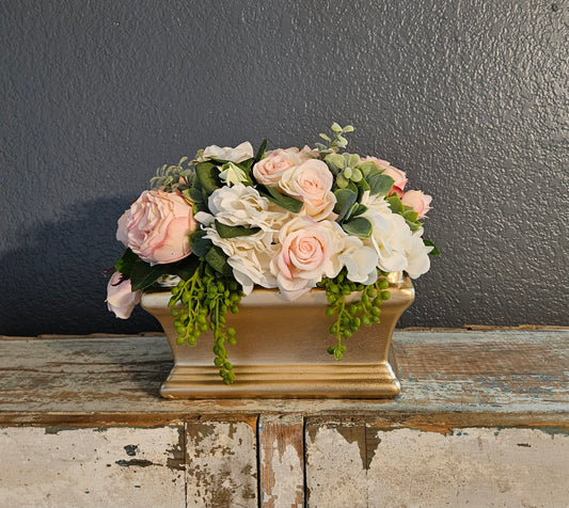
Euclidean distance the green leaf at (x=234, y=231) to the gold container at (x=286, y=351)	157 mm.
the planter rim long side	284 mm.
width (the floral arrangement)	312 mm.
